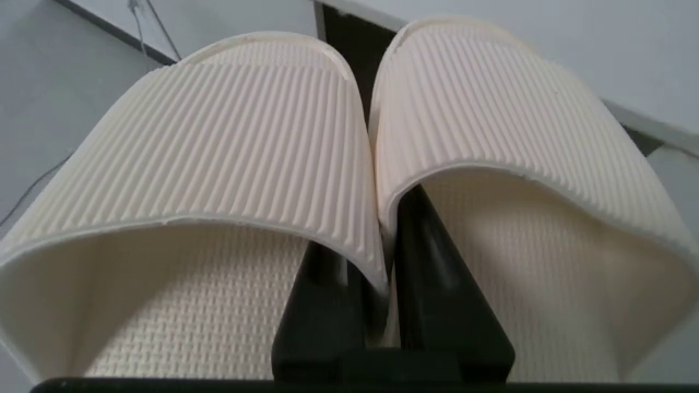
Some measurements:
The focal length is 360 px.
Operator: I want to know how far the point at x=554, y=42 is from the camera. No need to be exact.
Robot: About 27 cm.
